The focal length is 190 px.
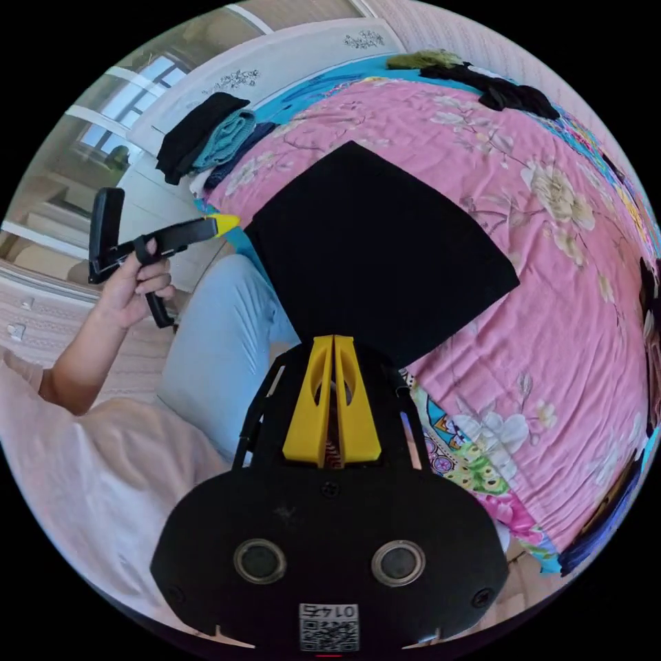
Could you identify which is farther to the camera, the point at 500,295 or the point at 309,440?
the point at 500,295

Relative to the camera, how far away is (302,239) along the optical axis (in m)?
0.259

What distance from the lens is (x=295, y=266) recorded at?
25.9cm

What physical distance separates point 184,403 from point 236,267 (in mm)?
266

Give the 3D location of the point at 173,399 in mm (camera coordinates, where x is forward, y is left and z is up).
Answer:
(223, 237, -94)

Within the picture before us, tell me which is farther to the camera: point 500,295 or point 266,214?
point 266,214

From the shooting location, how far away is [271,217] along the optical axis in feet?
0.946

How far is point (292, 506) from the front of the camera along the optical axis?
0.039 meters

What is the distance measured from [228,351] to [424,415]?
29.6cm

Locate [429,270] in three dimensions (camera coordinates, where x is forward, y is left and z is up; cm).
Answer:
(19.3, -10.9, 7.4)

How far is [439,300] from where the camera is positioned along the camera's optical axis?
187 millimetres

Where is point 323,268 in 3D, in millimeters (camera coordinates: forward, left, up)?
(242, 12, 88)

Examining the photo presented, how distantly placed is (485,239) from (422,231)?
3.21 inches

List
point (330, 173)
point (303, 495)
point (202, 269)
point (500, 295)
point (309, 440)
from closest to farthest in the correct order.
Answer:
point (303, 495), point (309, 440), point (500, 295), point (330, 173), point (202, 269)

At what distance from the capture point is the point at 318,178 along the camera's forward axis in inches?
10.42

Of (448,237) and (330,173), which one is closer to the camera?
(448,237)

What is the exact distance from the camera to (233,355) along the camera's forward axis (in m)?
0.285

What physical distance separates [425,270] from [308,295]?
0.146 metres

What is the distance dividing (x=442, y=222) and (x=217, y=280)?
14.97 inches

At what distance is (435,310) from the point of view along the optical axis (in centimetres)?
18.8

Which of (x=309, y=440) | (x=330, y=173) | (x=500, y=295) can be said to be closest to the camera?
(x=309, y=440)

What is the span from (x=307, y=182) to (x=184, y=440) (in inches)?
16.97

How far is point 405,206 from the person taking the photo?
0.686ft
